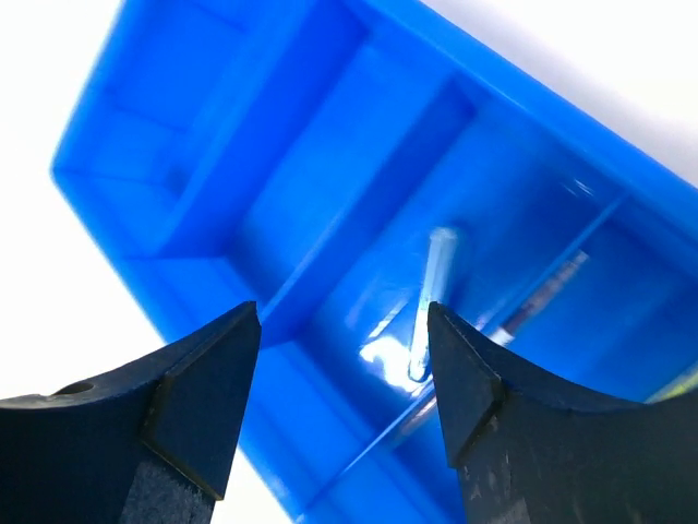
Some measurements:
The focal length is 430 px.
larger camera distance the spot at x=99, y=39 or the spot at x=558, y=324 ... The spot at x=99, y=39
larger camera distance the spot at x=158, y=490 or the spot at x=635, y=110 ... The spot at x=635, y=110
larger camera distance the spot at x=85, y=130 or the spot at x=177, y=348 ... The spot at x=85, y=130
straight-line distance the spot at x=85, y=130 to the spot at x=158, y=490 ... 24.9 cm
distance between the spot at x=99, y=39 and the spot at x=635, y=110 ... 41.1 cm
